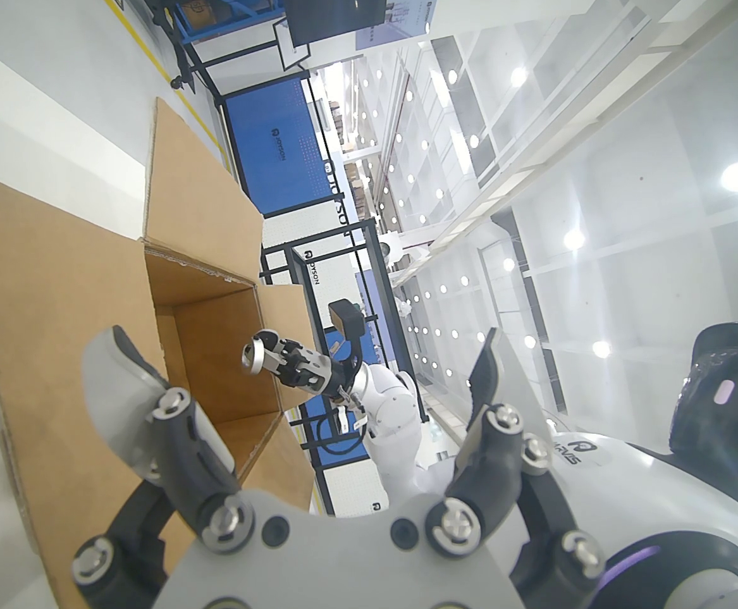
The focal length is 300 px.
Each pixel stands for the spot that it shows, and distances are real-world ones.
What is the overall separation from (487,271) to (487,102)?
2676 millimetres

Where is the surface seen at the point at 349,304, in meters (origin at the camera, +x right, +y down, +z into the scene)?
(-0.028, 0.000, 0.427)

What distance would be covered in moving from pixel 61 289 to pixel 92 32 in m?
2.259

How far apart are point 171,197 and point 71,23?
6.492 ft

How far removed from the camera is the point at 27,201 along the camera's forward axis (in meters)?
0.121

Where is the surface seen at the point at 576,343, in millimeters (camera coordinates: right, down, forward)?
(3079, 582, 4650)

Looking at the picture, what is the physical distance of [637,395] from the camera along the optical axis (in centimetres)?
409.1

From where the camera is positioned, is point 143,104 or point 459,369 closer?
point 143,104

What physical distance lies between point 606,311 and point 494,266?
1869 millimetres

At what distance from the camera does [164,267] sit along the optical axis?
27.7 cm

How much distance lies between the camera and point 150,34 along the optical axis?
2.023 metres

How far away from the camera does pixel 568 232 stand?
4.515 m

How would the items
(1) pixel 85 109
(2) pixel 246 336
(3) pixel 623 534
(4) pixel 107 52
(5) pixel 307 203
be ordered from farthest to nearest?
1. (5) pixel 307 203
2. (4) pixel 107 52
3. (1) pixel 85 109
4. (2) pixel 246 336
5. (3) pixel 623 534

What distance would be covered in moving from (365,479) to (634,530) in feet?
11.354

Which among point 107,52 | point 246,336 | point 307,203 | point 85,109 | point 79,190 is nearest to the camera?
point 79,190

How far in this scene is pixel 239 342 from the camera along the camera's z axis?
0.504m

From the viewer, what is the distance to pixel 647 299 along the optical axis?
3.877 meters

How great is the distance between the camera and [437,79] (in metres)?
4.830

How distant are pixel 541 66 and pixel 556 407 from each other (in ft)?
16.194

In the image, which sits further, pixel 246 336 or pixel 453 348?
pixel 453 348

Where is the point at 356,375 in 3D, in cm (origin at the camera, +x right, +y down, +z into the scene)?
(-1.8, 10.8, 45.3)

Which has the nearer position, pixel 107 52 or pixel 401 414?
pixel 401 414

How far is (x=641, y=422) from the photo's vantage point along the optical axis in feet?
13.321
